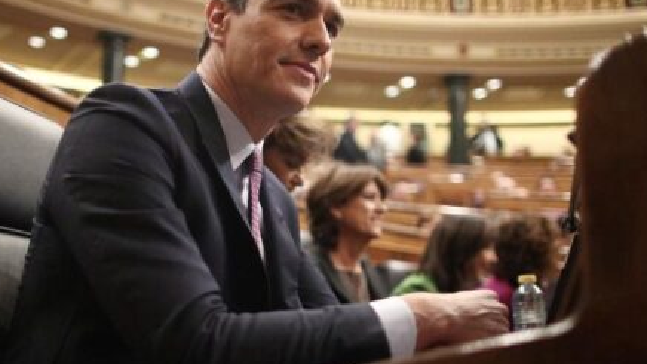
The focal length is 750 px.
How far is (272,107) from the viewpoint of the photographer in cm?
106

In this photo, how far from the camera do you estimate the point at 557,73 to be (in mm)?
10001

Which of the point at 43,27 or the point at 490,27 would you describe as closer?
the point at 43,27

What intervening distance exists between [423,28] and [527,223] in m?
7.50

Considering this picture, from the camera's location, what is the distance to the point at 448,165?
30.7 ft

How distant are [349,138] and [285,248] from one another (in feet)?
22.8

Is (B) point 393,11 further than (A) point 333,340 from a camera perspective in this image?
Yes

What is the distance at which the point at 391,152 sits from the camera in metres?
10.4

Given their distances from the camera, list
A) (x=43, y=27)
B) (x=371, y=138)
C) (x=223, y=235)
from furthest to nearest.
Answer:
(x=371, y=138) > (x=43, y=27) > (x=223, y=235)

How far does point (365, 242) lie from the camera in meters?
2.55

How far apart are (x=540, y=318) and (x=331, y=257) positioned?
3.30 feet

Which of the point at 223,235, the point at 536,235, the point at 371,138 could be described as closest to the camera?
the point at 223,235

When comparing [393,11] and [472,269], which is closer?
[472,269]

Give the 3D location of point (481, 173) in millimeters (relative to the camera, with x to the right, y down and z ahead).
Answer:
(1646, -87, 8121)

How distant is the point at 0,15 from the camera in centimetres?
752

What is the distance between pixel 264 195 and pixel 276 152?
3.47 ft

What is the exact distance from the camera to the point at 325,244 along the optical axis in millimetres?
2491

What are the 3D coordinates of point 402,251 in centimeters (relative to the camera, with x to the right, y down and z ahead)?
(51, 45, 490)

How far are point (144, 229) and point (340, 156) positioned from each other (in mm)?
7088

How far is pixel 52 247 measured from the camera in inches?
32.0

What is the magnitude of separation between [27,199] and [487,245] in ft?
5.92

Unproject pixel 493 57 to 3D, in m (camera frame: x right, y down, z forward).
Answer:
(2.11, -1.56, 9.79)

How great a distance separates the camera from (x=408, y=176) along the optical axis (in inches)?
317
